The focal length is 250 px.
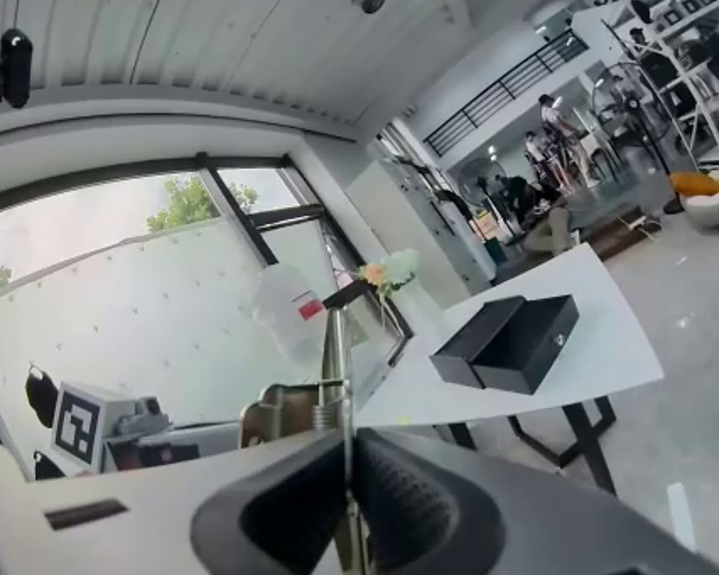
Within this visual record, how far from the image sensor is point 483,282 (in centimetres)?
244.3

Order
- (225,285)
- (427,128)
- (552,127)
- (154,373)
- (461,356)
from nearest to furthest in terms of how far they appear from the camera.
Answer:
(461,356) < (154,373) < (225,285) < (552,127) < (427,128)

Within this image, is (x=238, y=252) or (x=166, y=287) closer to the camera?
(x=166, y=287)

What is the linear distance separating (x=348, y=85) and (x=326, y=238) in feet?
5.763

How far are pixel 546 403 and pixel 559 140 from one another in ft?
16.340

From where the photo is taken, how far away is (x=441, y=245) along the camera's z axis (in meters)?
2.014

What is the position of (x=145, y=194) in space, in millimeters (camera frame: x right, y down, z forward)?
(-1373, -620, 1305)

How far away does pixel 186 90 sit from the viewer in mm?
1324

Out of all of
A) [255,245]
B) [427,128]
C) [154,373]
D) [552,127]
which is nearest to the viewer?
[154,373]

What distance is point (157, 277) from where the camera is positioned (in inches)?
45.88

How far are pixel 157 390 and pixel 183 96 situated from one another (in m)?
1.830

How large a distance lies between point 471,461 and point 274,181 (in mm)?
2577

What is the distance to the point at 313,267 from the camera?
6.788ft

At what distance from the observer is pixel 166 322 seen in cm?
110.1

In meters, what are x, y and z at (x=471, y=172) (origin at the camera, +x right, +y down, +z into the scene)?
(1.879, -1.934, 3.909)

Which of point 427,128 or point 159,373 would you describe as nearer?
point 159,373

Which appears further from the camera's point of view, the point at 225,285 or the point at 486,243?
the point at 486,243

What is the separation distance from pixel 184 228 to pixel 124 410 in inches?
62.23

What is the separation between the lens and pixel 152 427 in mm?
186

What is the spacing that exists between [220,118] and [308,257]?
1.305 meters

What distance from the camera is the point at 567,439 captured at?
825mm

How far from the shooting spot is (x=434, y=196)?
102.63 inches

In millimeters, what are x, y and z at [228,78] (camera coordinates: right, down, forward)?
(-980, -1615, 1507)
